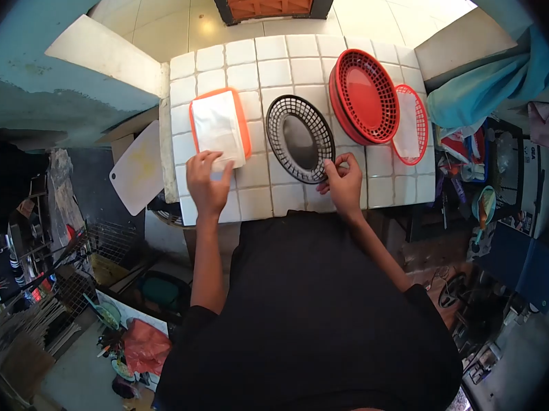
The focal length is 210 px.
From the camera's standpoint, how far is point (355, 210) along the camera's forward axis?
0.40 m

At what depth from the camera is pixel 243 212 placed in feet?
1.76

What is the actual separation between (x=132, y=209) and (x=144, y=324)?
2.068 feet

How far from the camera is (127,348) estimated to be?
2.241ft

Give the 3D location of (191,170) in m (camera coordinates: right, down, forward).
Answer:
(-0.167, -0.071, 0.403)

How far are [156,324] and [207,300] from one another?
774mm

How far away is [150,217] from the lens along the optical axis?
1511 mm

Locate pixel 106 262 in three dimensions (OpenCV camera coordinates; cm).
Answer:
(-136.8, 46.4, 127.9)

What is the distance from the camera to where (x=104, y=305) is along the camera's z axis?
0.80 metres

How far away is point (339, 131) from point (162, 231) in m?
1.53

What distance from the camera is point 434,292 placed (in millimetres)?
1606

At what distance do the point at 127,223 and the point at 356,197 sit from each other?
1837mm

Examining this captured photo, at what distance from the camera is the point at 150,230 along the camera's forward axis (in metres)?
1.52

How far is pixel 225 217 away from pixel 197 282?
19.3 cm

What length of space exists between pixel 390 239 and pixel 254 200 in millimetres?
953

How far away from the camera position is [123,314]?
0.82 metres

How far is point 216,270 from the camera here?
1.385 ft

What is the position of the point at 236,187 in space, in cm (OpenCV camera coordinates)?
(-9.6, -4.6, 52.3)
